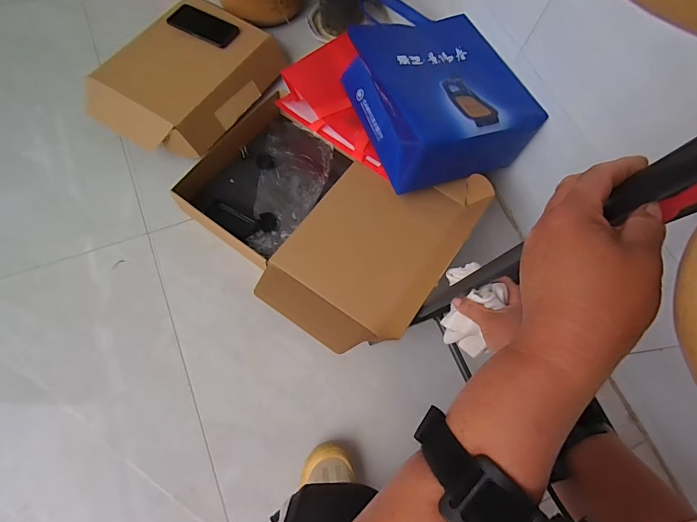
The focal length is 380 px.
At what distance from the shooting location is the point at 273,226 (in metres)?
0.833

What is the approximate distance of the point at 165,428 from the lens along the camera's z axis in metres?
0.687

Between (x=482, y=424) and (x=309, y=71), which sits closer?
(x=482, y=424)

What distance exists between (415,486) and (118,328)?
718 mm

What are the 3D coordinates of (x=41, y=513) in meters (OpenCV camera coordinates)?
(-0.520, 0.427, 0.644)

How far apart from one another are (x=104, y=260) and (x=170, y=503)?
1.568 ft

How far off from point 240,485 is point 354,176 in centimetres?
63.1

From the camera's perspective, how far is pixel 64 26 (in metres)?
0.912

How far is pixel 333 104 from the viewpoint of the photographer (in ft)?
2.679

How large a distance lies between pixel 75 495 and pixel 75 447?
7.6cm

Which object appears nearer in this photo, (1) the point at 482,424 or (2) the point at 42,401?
(1) the point at 482,424

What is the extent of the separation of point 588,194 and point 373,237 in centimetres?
56.6

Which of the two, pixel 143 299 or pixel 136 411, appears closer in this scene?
pixel 136 411

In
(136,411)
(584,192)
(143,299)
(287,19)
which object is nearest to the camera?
(584,192)

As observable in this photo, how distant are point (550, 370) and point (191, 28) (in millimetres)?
1041

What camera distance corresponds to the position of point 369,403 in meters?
0.740

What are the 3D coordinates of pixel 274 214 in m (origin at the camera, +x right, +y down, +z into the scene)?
(-0.163, -0.104, 0.841)

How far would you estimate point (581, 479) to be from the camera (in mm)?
336

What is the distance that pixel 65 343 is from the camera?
2.294 ft

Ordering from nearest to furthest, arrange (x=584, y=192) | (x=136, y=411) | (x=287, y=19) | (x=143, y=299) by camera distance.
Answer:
(x=584, y=192), (x=136, y=411), (x=143, y=299), (x=287, y=19)

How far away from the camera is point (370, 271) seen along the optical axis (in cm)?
74.9

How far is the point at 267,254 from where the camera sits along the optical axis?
2.649ft

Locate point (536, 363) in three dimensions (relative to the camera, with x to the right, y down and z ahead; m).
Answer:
(0.094, 0.052, 0.192)
